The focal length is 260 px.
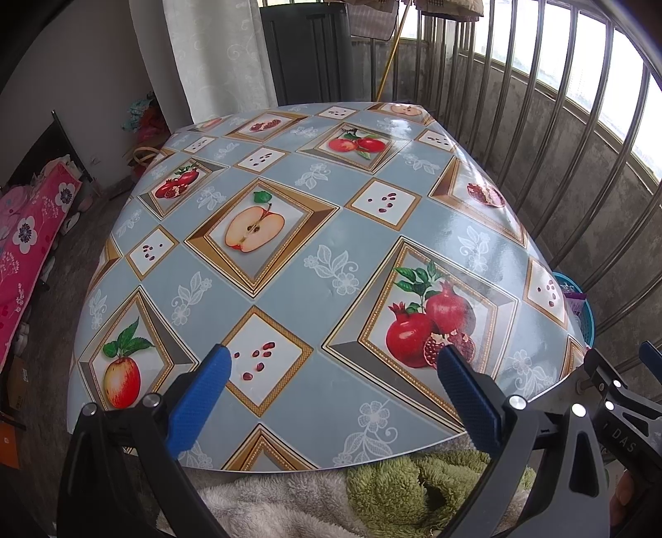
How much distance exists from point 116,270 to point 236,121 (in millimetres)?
396

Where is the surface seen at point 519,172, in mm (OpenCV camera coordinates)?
(796, -443, 790)

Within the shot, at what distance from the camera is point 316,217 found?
0.872ft

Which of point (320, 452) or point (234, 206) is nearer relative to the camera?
point (320, 452)

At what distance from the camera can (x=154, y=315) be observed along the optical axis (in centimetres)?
21.4

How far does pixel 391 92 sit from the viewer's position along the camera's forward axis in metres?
1.369

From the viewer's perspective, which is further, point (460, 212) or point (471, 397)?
point (460, 212)

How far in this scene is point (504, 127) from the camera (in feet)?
2.563

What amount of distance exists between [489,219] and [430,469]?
0.264 metres

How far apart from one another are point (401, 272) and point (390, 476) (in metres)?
0.169

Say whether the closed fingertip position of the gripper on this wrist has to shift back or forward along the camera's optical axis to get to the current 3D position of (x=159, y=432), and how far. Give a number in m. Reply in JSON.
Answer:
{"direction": "back", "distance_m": 0.081}

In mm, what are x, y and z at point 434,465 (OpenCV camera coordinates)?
(72, 131, 131)

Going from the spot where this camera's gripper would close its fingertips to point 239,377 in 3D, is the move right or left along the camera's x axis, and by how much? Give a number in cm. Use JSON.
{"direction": "left", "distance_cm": 7.1}

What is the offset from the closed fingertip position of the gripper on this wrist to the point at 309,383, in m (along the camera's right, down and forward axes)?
(-0.015, 0.043, 0.044)

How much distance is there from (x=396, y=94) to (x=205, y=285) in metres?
1.814

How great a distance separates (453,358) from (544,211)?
40.95 inches

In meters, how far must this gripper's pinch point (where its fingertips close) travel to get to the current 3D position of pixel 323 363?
0.060

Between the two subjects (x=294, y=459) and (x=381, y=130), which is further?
(x=381, y=130)

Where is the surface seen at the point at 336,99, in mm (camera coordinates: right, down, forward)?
(28, -796, 940)

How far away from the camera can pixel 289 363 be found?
18.4 centimetres

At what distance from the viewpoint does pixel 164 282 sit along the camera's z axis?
0.237 metres

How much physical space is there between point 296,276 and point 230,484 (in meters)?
0.188

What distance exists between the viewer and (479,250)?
0.747 ft

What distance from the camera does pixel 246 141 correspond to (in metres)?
0.380

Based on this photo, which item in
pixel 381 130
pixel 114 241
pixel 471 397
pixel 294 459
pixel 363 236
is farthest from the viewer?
pixel 381 130

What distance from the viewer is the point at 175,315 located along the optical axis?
21.2 centimetres

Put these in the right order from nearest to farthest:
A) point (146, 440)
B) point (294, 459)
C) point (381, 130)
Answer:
1. point (146, 440)
2. point (294, 459)
3. point (381, 130)
